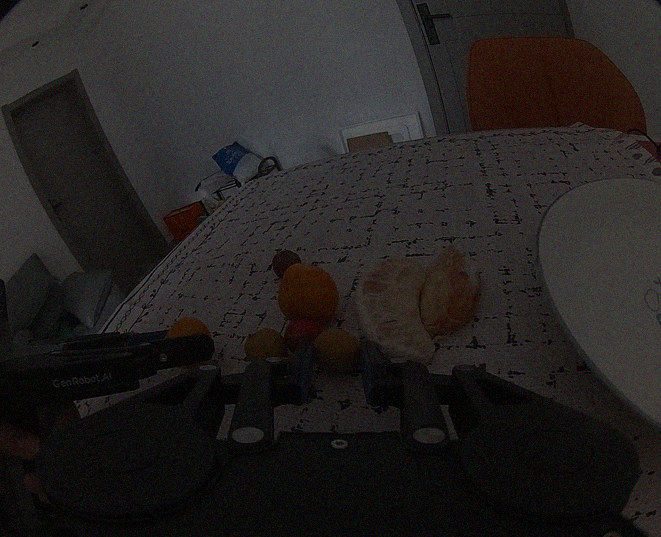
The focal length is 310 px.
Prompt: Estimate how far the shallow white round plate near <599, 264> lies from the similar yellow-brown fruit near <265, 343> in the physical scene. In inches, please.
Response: 8.6 in

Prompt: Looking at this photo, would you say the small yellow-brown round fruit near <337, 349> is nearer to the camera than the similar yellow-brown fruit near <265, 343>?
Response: yep

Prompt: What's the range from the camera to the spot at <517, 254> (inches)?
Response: It's about 7.6 in away.

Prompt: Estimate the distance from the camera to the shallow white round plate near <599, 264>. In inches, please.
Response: That's 5.6 in.

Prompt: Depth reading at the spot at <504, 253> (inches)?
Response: Approximately 7.8 in.

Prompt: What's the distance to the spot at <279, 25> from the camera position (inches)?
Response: It's roughly 50.5 in from the lens.

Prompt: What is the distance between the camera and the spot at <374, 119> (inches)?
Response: It's 60.9 in away.

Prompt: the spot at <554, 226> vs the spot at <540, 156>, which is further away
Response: The spot at <540, 156> lies farther out.

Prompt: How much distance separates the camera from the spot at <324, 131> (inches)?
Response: Roughly 66.1 in.

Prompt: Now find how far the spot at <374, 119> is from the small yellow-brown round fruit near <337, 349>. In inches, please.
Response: About 65.8 in apart.

